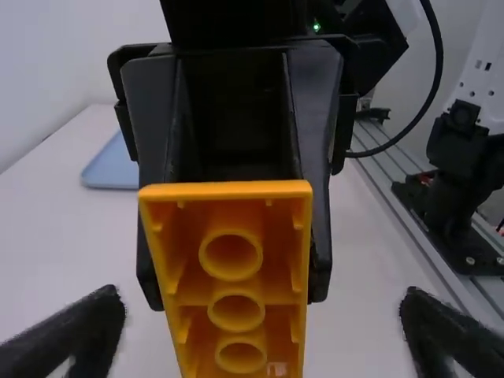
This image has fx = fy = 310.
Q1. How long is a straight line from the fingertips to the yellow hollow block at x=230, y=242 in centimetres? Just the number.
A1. 3.4

